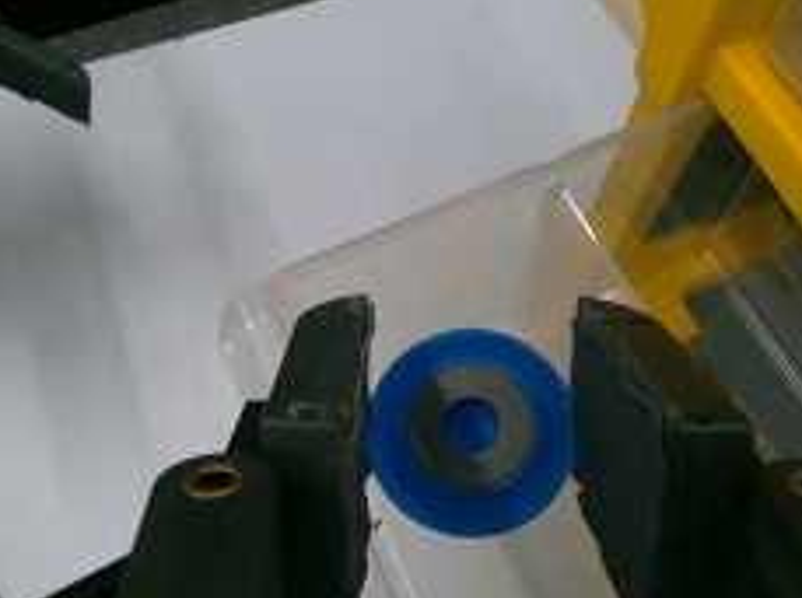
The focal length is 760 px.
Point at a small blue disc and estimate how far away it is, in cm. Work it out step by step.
Position in the image: (471, 403)
Endpoints: (471, 330), (471, 536)
Size in the image = 536 − 330 = 206 px
Actual size ≈ 2.4 cm
Depth = focal length × actual size / size in the image = 760 × 2.4 / 206 = 8.9 cm
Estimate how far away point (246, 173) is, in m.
0.409
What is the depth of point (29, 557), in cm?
31.6
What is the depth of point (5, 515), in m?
0.324
